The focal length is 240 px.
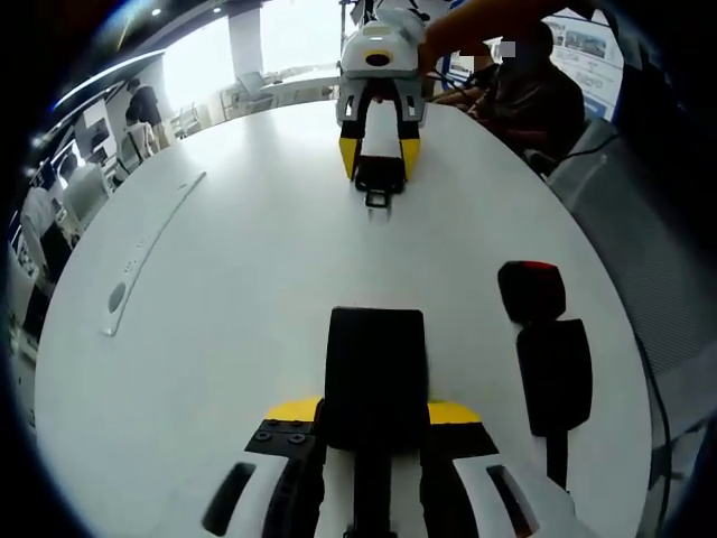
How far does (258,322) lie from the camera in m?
0.154

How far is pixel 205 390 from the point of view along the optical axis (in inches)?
4.84

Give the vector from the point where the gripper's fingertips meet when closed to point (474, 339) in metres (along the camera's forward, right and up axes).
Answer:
(0.033, 0.068, 0.022)

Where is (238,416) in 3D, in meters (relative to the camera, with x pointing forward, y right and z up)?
(0.117, -0.083, -0.083)

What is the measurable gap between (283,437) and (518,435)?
14.0 cm

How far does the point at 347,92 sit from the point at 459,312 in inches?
9.89

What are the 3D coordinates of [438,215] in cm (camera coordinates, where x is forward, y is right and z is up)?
(21.8, 6.7, 6.8)

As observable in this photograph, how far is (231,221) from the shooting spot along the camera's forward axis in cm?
21.5

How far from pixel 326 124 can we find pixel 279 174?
204 millimetres

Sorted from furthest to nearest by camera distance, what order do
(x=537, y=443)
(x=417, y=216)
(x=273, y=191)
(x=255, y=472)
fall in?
(x=273, y=191)
(x=417, y=216)
(x=537, y=443)
(x=255, y=472)

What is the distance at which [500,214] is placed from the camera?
225 millimetres

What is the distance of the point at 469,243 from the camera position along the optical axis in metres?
0.198

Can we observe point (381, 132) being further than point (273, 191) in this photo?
Yes

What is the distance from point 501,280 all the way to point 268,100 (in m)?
2.382

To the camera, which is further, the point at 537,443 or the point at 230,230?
the point at 230,230

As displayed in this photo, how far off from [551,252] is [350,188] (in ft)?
0.757

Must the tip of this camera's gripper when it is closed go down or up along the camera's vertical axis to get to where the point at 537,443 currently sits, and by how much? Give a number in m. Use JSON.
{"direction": "down", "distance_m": 0.048}

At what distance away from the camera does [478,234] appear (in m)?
0.205

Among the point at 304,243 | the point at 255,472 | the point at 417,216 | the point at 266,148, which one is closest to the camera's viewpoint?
the point at 255,472

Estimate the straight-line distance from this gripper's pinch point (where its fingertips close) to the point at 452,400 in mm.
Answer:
49

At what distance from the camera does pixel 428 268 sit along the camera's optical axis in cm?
18.1

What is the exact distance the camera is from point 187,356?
135mm

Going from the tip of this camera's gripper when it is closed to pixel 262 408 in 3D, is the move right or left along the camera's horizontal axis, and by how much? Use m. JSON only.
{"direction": "left", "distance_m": 0.069}

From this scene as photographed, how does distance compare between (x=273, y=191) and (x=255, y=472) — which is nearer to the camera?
(x=255, y=472)

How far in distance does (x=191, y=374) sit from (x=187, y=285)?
0.086 metres

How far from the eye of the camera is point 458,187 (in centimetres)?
24.9

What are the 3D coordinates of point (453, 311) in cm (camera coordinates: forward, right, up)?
(16.1, 5.9, -1.8)
